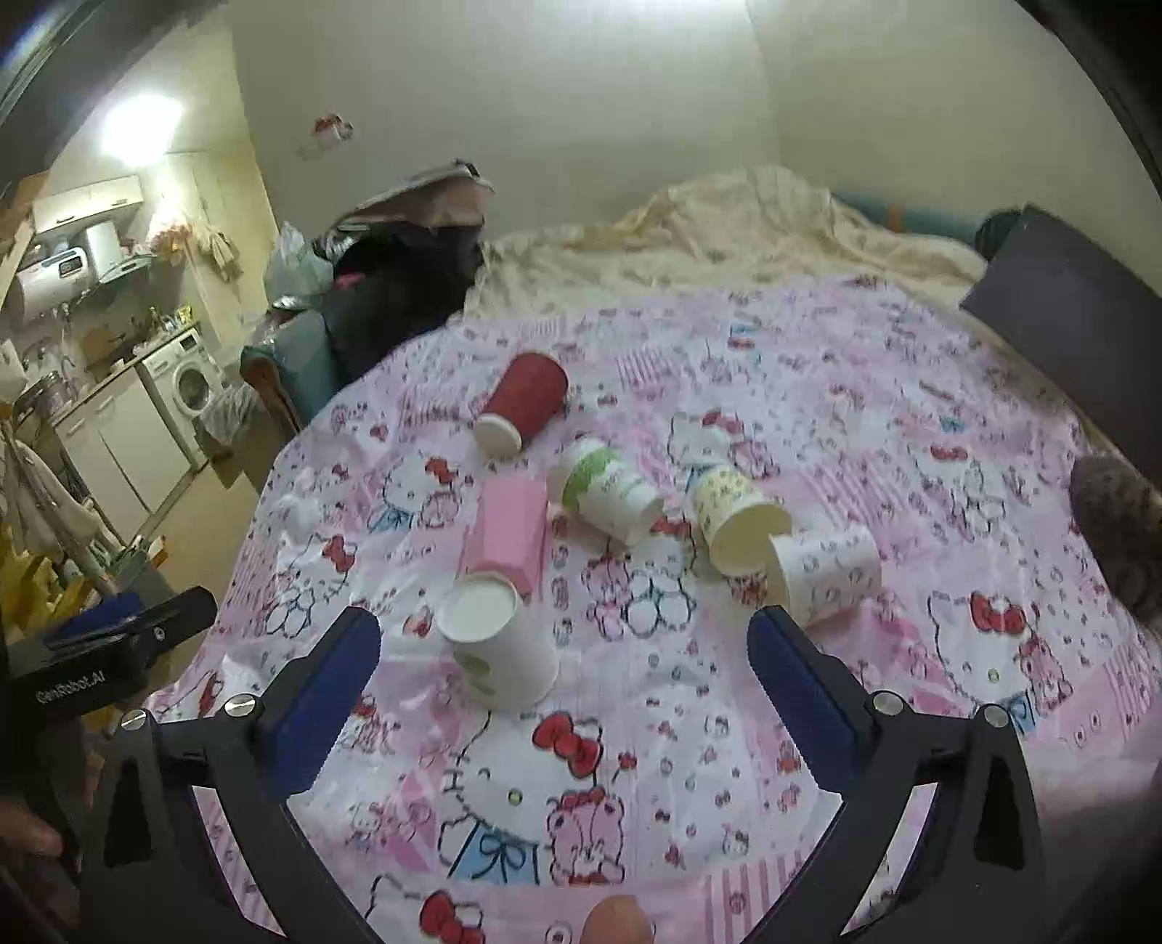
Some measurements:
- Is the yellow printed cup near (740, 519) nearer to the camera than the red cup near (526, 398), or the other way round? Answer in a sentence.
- Of the red cup near (526, 398) and the yellow printed cup near (740, 519), the camera is closer to the yellow printed cup.
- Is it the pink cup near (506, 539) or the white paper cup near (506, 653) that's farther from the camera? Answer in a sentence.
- When the pink cup near (506, 539) and the white paper cup near (506, 653) are compared by camera distance, the farther is the pink cup.
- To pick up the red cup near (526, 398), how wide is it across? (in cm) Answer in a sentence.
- A gripper closing on the red cup near (526, 398) needs an opening of about 7.4 cm.
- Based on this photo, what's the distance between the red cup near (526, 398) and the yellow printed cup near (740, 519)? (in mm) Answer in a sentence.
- The actual distance between the red cup near (526, 398) and the yellow printed cup near (740, 519) is close to 304 mm.
